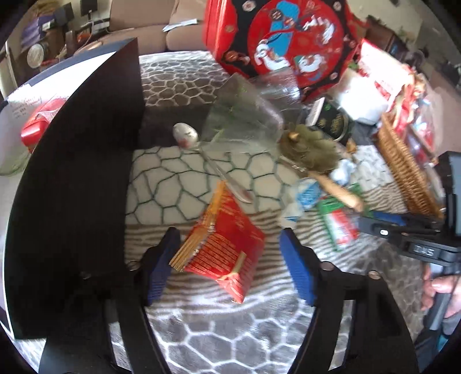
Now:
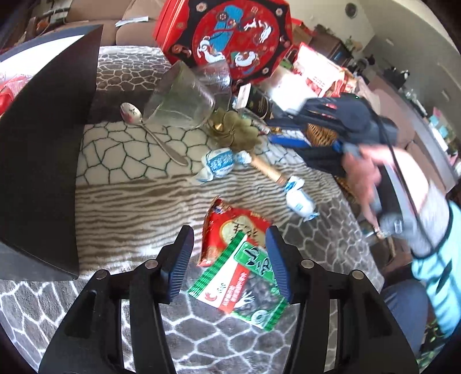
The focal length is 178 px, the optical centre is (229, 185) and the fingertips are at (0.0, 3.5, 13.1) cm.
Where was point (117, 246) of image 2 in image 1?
[169, 294]
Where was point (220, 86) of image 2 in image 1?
[288, 101]
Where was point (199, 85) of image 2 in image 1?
[262, 102]
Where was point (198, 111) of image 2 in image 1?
[265, 135]
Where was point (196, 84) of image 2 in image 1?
[258, 101]
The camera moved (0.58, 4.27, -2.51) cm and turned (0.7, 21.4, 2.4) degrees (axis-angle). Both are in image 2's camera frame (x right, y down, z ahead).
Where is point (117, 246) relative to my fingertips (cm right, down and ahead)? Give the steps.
In image 1: (169, 294)
Lens distortion: too large to triangulate
Depth by eye ≈ 11.8 cm
Right of the camera ≈ -9.1 cm
Down from the camera ≈ 5.1 cm
Offset = (right, down, depth) − fingertips = (-9.1, 5.1, 11.8) − (0.0, 3.5, 13.1) = (-9.1, 1.6, -1.3) cm
Is that point where the fingertips would close? no
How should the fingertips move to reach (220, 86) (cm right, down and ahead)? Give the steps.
In image 1: (288, 101)
Lens distortion: too large to triangulate
Depth by eye ≈ 23.5 cm
Right of the camera ≈ -1.3 cm
Down from the camera ≈ -14.6 cm
Offset = (right, down, depth) − fingertips = (-1.3, -14.6, 23.5) − (0.0, 3.5, 13.1) = (-1.3, -18.1, 10.4) cm
Is that point where the fingertips would close? no
